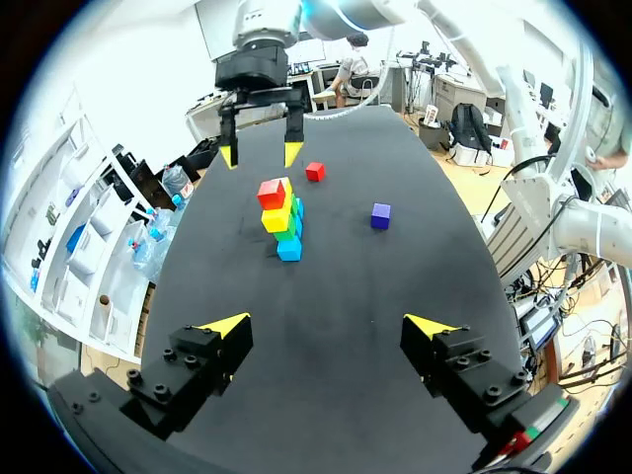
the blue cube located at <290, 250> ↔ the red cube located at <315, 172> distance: 20.1 cm
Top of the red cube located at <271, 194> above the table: 11.9 cm
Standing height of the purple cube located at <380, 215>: 3.1 cm
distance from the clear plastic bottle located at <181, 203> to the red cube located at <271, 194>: 121.6 cm
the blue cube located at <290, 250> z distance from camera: 31.8 cm
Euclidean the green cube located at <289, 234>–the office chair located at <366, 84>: 211.3 cm
